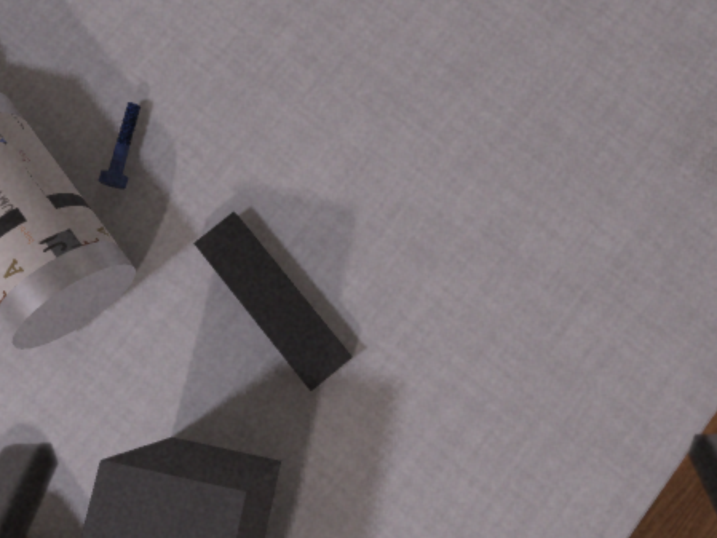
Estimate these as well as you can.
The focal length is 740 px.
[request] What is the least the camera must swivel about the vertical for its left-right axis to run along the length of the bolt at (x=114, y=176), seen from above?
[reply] 77°
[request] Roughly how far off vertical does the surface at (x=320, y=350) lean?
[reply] 90°
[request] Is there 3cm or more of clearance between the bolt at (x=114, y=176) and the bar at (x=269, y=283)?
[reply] yes
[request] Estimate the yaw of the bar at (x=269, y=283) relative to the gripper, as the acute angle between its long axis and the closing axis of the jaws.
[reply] 52°
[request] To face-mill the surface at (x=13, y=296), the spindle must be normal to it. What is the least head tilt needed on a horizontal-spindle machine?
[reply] 70°
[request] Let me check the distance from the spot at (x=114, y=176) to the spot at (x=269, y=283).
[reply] 10cm
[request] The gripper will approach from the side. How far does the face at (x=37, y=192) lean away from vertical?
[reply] 46°
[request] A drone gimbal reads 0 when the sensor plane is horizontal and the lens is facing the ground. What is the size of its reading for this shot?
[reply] 8°
